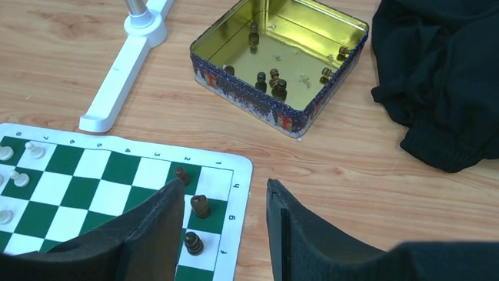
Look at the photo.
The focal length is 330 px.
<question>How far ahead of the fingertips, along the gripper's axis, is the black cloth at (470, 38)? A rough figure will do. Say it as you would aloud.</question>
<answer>Twenty-two centimetres.</answer>
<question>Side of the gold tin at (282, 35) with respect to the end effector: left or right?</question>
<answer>Right.</answer>
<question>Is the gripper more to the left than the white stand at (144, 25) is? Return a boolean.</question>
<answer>False</answer>
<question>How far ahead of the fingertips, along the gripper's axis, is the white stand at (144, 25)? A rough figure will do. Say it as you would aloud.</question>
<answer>Thirty-five centimetres.</answer>
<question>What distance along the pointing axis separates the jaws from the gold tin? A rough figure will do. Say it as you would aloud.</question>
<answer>Thirty-five centimetres.</answer>
